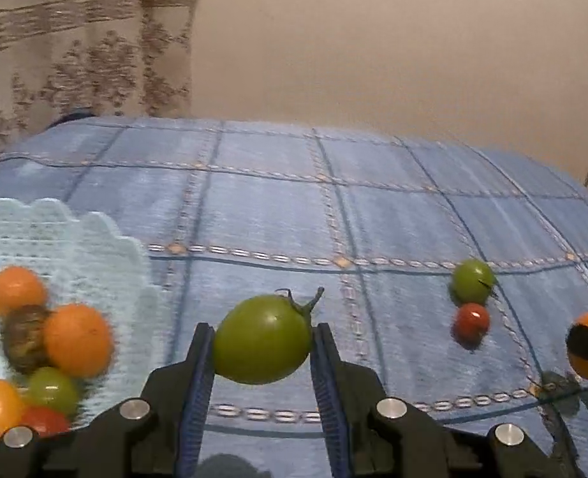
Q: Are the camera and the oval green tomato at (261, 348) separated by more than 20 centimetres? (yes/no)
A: No
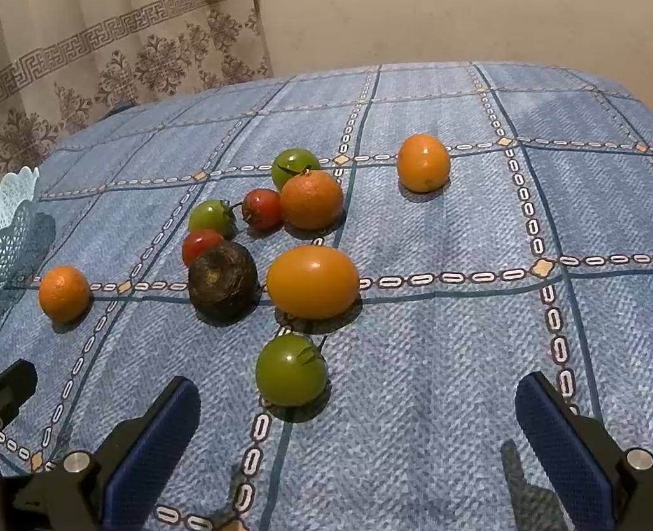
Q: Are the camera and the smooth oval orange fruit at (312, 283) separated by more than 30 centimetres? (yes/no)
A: No
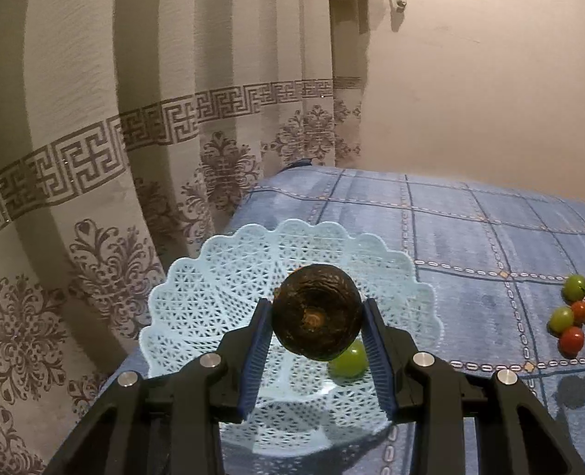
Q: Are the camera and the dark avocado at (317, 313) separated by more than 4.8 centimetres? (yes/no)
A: Yes
